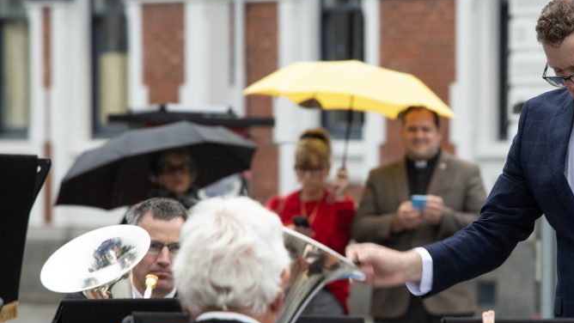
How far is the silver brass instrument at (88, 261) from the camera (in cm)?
936.7
